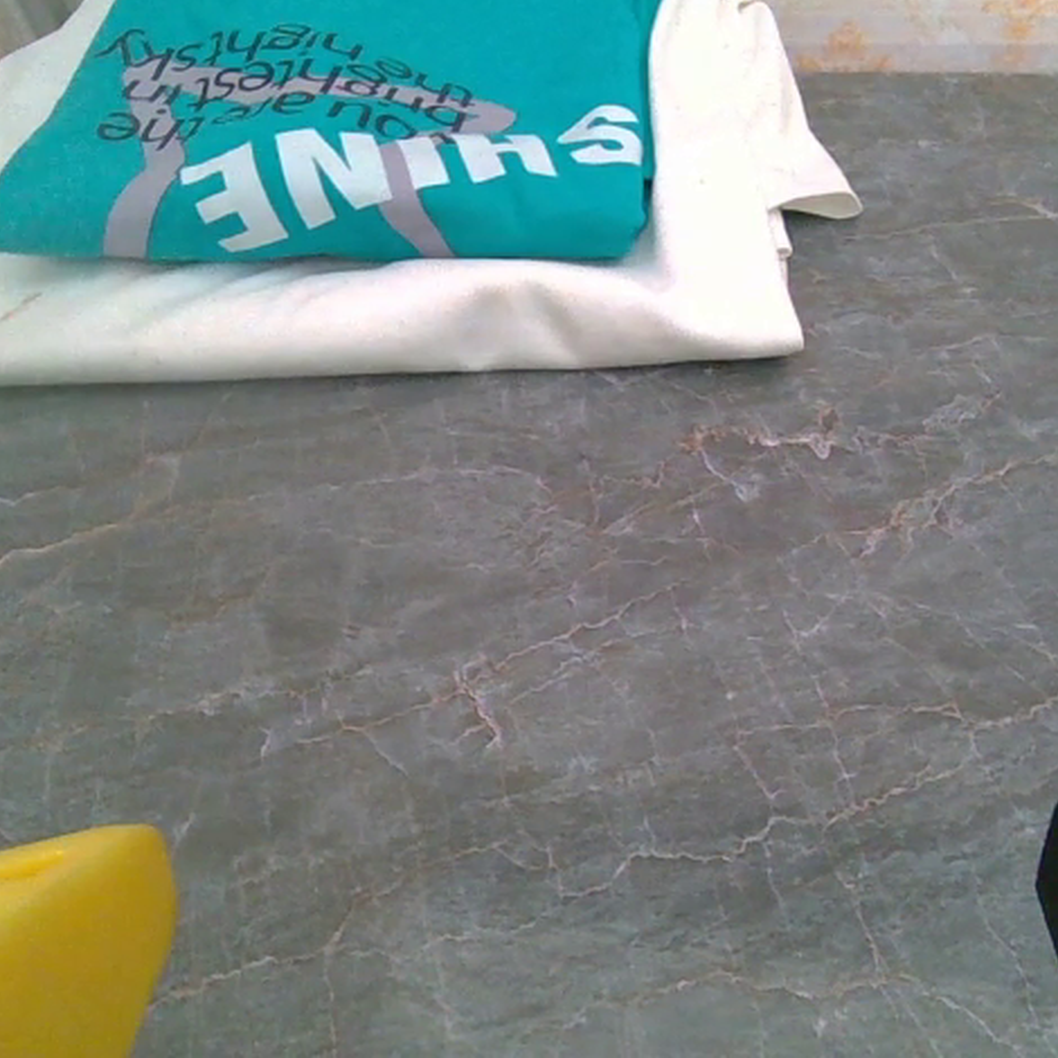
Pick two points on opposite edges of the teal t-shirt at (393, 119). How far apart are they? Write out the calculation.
True size ≈ 19.3 cm
Endpoints: (50, 119), (647, 119)
Apparent size = 647 - 50 = 597 px
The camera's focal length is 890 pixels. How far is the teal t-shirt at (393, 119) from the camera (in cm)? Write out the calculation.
Depth = focal length · true size / apparent size = 890 · 19.3 / 597 = 28.8 cm
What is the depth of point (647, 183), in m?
0.27
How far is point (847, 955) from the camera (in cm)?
15.3
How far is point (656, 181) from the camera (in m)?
0.27
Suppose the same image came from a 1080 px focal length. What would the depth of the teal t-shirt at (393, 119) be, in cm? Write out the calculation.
Depth = focal length · true size / apparent size = 1080 · 19.3 / 597 = 34.9 cm
